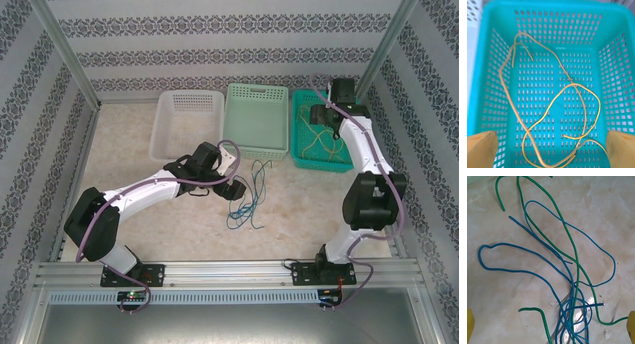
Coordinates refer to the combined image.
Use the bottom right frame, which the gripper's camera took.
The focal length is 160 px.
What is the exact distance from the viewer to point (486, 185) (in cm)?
22.2

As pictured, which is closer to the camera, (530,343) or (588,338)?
(530,343)

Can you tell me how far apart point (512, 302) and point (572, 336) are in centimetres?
9.4

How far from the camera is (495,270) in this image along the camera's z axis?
199 millimetres

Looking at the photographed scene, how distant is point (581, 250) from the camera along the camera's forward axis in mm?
248

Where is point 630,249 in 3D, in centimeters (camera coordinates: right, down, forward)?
(14.5, -1.9, 28.2)

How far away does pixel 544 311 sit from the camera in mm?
208

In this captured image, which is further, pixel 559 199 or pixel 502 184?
pixel 559 199

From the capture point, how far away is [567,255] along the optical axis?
23.4cm

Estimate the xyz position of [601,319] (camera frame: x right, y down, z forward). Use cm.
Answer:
(7.6, 8.9, 23.2)

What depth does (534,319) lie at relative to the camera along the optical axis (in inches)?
7.91

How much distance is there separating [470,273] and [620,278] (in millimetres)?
229

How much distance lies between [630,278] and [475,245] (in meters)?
0.251

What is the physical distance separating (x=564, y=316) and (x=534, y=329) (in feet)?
0.141

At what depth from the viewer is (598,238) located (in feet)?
0.867

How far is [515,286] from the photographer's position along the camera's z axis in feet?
0.666

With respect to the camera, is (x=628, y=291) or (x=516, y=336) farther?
(x=628, y=291)
